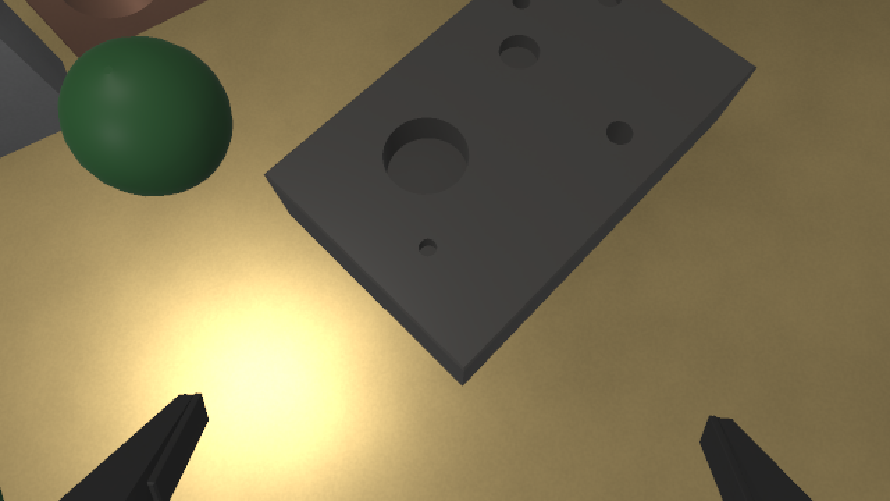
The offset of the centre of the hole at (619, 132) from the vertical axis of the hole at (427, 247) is 54 mm.
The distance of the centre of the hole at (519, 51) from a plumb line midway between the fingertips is 93 mm.
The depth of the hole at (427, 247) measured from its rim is 4 mm.
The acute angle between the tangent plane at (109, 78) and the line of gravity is 82 deg.
